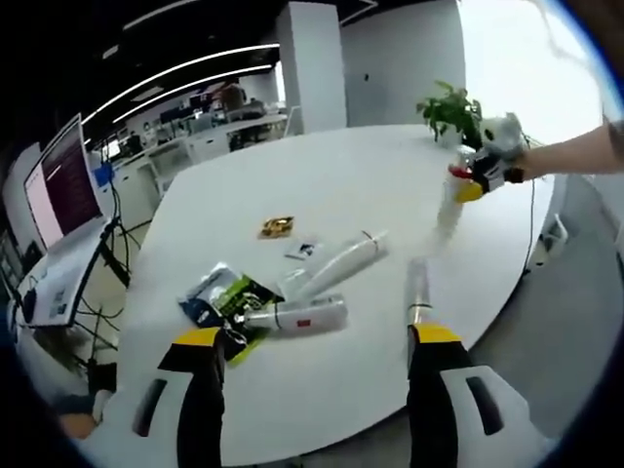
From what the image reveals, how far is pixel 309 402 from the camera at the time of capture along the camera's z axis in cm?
16.5

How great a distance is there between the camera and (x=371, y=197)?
0.473 metres

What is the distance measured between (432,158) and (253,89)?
519.1 centimetres

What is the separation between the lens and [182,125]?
358.8 centimetres

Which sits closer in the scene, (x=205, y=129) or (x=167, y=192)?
(x=167, y=192)

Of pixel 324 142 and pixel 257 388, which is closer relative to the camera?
pixel 257 388

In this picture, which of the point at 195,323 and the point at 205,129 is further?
the point at 205,129

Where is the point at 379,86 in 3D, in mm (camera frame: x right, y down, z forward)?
(988, -2311, 2520)

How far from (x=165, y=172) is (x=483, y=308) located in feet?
7.355

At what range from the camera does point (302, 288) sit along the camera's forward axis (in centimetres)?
28.6

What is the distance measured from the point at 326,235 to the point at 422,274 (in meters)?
0.186

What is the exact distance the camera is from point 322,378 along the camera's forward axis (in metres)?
0.186

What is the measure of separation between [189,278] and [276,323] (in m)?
0.207

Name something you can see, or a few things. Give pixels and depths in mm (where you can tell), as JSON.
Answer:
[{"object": "lit monitor", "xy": [63, 180]}, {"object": "long white squeeze tube", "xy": [336, 268], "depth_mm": 307}, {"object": "green potted plant", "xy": [450, 109], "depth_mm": 690}, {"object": "small gold foil wrapper", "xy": [276, 227], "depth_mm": 410}, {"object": "round white table", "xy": [390, 195], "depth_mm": 474}]

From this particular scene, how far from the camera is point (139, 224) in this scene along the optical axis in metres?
1.899

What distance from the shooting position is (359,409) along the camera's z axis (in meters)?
0.153

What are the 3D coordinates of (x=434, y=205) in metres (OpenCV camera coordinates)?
(0.277, -0.068, 0.428)

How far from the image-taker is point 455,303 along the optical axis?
232mm
